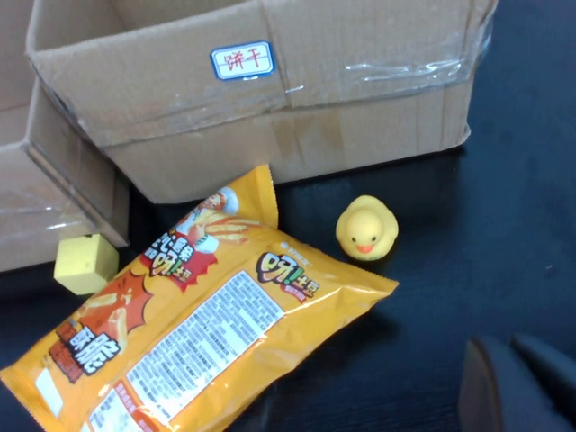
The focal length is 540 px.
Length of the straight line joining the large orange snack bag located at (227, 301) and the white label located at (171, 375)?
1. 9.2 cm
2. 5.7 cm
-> 2
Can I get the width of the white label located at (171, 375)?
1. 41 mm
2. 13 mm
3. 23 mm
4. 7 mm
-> 1
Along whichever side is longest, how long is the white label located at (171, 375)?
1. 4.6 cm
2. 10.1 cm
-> 2
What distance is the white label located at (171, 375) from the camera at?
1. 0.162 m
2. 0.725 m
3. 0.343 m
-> 3
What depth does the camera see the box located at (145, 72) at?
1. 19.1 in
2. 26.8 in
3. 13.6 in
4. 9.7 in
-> 3
